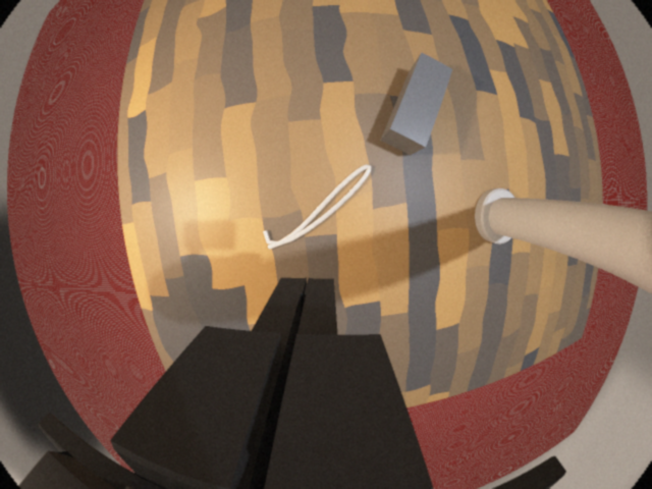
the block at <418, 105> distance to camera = 25.5 centimetres
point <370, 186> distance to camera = 33.2 centimetres
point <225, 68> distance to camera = 29.8 centimetres
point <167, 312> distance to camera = 37.1 centimetres
